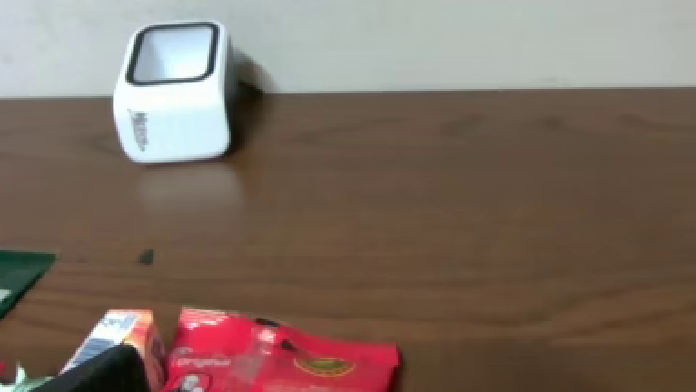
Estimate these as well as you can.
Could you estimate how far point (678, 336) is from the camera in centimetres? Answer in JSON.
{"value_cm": 29.5}
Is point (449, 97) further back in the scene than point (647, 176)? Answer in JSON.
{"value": true}
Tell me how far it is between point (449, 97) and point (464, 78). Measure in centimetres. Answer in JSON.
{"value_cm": 2.7}
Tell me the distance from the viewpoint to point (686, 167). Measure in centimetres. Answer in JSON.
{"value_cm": 43.3}
